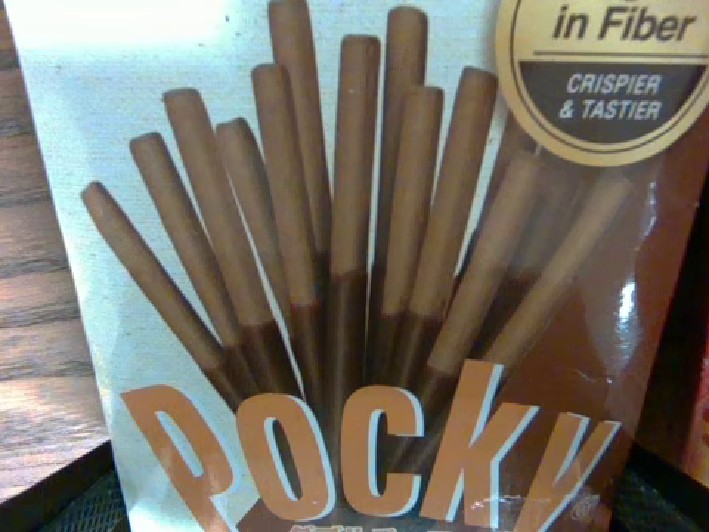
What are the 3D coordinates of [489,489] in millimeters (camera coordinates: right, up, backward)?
(19, -31, -65)

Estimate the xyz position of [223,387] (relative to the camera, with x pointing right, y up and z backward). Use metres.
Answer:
(-0.017, -0.016, -0.064)

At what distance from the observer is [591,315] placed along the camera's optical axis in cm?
5.9

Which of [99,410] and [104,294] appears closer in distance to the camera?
[104,294]

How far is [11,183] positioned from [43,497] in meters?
0.050

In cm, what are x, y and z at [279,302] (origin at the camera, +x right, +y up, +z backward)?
(-0.9, -0.5, -6.1)

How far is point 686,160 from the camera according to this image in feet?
0.177

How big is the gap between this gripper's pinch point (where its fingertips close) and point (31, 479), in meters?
0.073

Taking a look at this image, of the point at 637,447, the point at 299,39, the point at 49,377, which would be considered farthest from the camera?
the point at 49,377

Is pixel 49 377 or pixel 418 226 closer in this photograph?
pixel 418 226

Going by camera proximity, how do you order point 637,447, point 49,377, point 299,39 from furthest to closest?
point 49,377 > point 637,447 > point 299,39

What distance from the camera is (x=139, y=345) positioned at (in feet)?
0.211

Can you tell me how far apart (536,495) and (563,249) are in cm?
3.5

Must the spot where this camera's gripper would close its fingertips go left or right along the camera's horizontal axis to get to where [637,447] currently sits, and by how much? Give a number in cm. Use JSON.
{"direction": "right", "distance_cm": 4.2}

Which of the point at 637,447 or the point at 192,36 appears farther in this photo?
the point at 637,447

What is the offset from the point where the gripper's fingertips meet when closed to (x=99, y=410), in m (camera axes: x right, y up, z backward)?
(-0.053, 0.005, -0.002)

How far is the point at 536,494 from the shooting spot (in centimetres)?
6.6

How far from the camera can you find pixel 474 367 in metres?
0.061

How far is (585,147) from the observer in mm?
54

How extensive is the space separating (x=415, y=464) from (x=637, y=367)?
32mm

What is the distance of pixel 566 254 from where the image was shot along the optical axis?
57mm

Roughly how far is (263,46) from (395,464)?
0.055 m

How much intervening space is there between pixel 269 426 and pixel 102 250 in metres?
0.031

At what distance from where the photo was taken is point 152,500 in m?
0.070

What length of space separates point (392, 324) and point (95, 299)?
3.9cm

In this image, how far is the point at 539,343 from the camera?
6.0 centimetres
